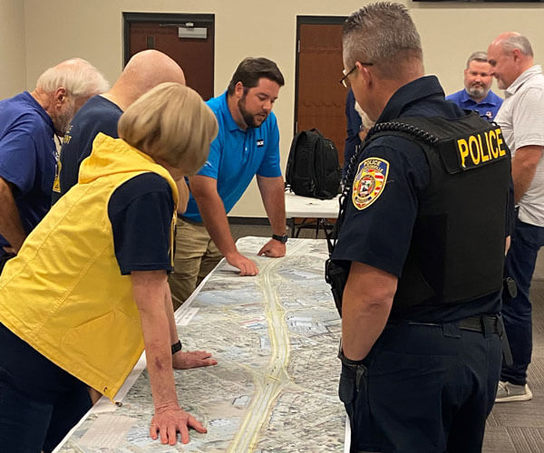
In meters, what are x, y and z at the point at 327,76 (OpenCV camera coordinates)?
(0.61, -1.65, 6.98)

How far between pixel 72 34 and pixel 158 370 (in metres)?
6.58

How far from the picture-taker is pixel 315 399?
144 cm

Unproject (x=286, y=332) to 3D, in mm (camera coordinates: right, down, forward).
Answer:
(41, 313, 1860)

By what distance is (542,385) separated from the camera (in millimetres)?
3293

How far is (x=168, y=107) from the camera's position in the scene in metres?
1.24

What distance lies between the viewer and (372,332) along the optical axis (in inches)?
50.1

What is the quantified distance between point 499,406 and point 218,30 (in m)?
5.19

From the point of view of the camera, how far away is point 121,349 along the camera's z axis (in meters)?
1.38

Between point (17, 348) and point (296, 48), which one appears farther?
point (296, 48)

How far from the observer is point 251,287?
7.60ft

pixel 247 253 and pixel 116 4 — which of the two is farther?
pixel 116 4

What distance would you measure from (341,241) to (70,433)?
0.65 meters

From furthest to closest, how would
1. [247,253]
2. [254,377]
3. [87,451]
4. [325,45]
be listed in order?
[325,45] → [247,253] → [254,377] → [87,451]

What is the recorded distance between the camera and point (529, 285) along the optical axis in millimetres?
2963

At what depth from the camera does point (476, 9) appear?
6.64m

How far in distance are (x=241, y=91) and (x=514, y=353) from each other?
1.78 m

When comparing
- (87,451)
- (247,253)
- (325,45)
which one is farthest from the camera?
(325,45)

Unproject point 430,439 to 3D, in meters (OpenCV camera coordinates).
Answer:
(0.33, 0.45, 1.33)

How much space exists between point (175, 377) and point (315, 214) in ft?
7.53

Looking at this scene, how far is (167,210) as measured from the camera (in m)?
1.24

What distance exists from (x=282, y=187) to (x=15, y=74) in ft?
16.3

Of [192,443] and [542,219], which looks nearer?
[192,443]
